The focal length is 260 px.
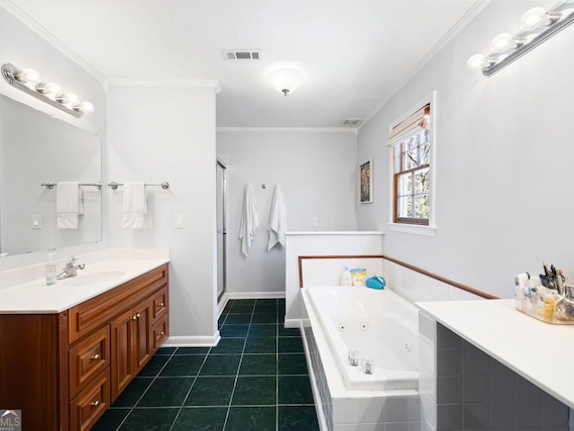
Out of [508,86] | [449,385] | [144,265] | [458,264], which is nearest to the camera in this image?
[449,385]

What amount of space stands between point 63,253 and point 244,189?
7.10 ft

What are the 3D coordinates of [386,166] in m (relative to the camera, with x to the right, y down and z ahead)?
(1.05, -0.52, 2.73)

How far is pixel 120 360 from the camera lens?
1620mm

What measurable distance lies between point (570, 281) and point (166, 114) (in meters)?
2.83

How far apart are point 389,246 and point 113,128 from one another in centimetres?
286

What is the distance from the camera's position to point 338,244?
2767mm

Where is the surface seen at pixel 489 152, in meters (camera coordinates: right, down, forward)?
(1.11, -0.34, 1.43)

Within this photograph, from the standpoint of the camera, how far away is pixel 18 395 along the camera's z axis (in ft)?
3.78

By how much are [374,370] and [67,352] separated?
4.91 feet

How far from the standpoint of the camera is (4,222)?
143 cm

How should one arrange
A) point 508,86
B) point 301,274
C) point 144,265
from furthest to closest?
point 301,274 > point 144,265 > point 508,86

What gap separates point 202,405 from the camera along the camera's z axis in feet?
5.47

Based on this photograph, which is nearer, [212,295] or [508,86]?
[508,86]

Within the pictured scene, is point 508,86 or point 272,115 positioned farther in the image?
point 272,115

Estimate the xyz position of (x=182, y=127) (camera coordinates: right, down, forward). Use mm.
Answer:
(-968, -809, 2338)

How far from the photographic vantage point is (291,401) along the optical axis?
1.70m

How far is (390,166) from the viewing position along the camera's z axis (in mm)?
2630

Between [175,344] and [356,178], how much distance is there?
2983 millimetres

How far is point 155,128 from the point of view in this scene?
2.32 m

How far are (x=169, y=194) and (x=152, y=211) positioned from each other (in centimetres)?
22

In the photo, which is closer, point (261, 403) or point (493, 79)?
point (493, 79)

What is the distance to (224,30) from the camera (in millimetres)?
1663
